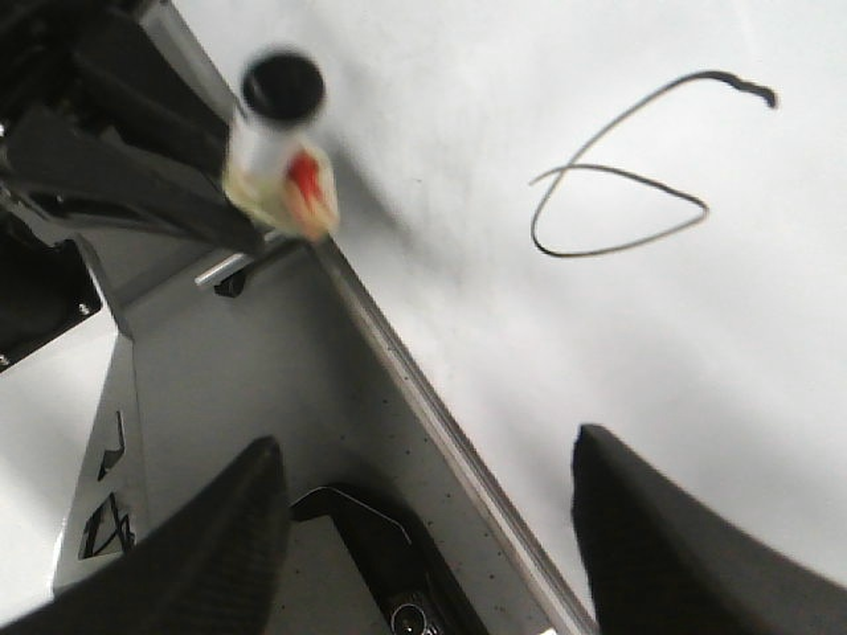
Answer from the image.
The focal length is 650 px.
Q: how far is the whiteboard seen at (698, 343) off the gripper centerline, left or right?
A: right 87 millimeters
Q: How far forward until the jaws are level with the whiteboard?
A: 92 millimeters
